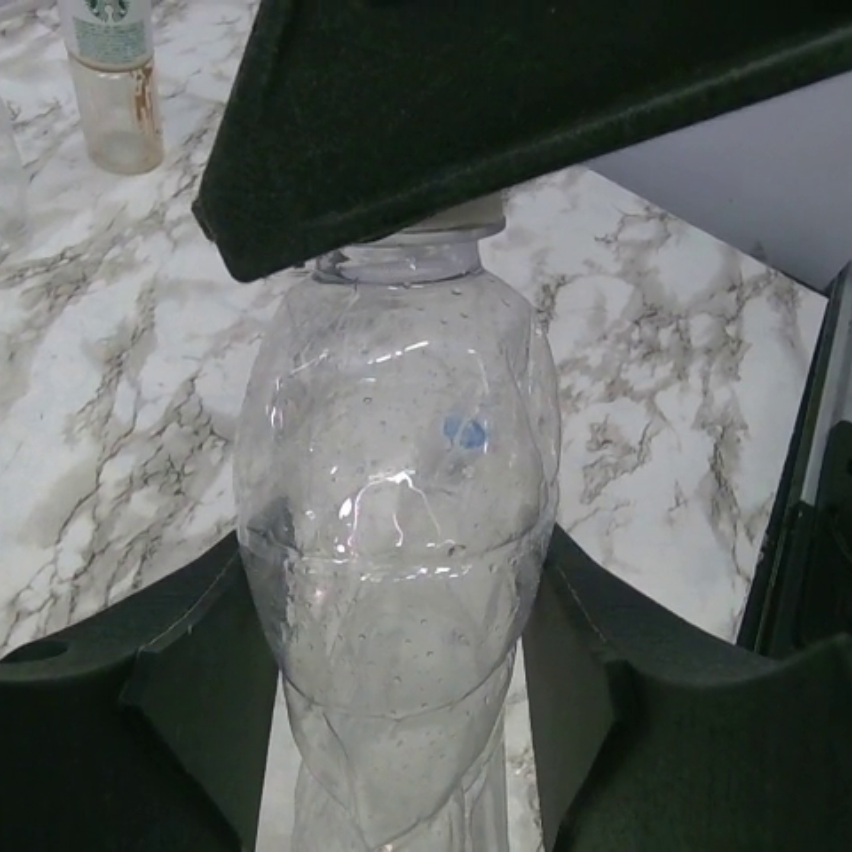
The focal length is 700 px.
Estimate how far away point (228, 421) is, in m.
0.41
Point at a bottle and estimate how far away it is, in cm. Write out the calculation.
Location: (107, 34)
Opposite edges: (75, 89), (154, 82)
Span in the image = √((154 - 75)² + (89 - 82)²) = 79 px
Real span ≈ 5.0 cm
Distance from the camera = focal length × real span / span in the image = 700 × 5.0 / 79 = 44.3 cm
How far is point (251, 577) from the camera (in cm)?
11.5
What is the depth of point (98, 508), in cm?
36.2
